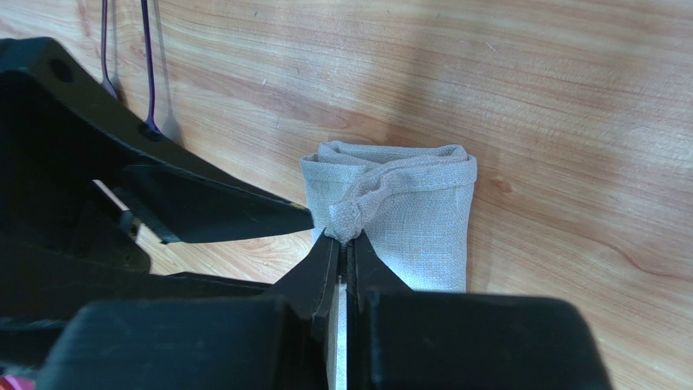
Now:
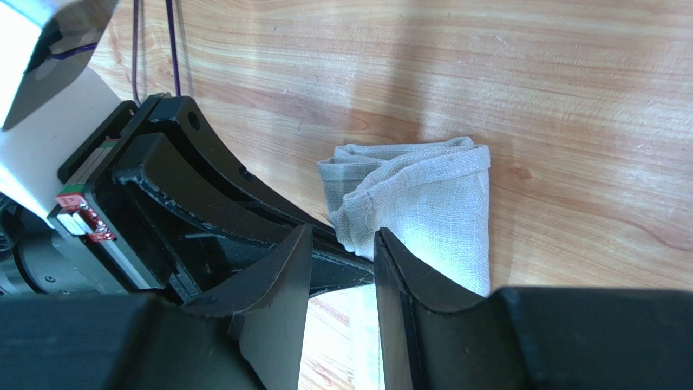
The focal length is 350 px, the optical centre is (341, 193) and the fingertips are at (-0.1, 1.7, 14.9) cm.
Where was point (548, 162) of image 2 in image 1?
[530, 177]
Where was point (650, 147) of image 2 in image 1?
[631, 170]
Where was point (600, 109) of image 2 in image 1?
[586, 127]
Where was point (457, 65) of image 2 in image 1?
[443, 69]
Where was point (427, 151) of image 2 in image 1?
[420, 160]
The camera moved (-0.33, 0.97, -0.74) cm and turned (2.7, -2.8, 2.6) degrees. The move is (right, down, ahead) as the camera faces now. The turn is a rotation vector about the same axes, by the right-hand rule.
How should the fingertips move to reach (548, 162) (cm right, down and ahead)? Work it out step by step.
Same point in image 1: (530, 177)
Lens distortion: small
Corrected for the turn = (530, 177) rotated by (-2.7, 2.8, -2.6) degrees = (552, 184)
Parallax in y = 184 - 162 = 22 px
Pixels from centre = 184 - 193 = -9 px
Depth = (focal length · move down - pixels from centre · move ahead) / parallax = (350 · 0.97 - (-9) · (-0.74)) / 22 = (339.5 - 6.66) / 22 = 332.84 / 22 = 15.1 cm
Right of the camera = (x - centre x) · depth / focal length = (548 - 341) · 15.1 / 350 = 8.9 cm
Down from the camera = (y - centre y) · depth / focal length = (162 - 193) · 15.1 / 350 = -1.3 cm
From the fingertips = (right, down, depth) - fingertips = (8.9, -1.3, 15.1) - (-0.1, 1.7, 14.9) = (9.0, -3.0, 0.2) cm
Would closing now pinch that exact spot? no
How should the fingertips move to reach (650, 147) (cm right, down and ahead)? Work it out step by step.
Same point in image 1: (631, 170)
Lens distortion: small
Corrected for the turn = (631, 170) rotated by (-2.7, 2.8, -2.6) degrees = (659, 172)
Parallax in y = 172 - 147 = 25 px
Pixels from centre = 172 - 193 = -21 px
Depth = (focal length · move down - pixels from centre · move ahead) / parallax = (350 · 0.97 - (-21) · (-0.74)) / 25 = (339.5 - 15.54) / 25 = 323.96 / 25 = 13.0 cm
Right of the camera = (x - centre x) · depth / focal length = (650 - 341) · 13.0 / 350 = 11.5 cm
Down from the camera = (y - centre y) · depth / focal length = (147 - 193) · 13.0 / 350 = -1.7 cm
From the fingertips = (right, down, depth) - fingertips = (11.5, -1.7, 13.0) - (-0.1, 1.7, 14.9) = (11.6, -3.4, -1.9) cm
Would closing now pinch that exact spot? no
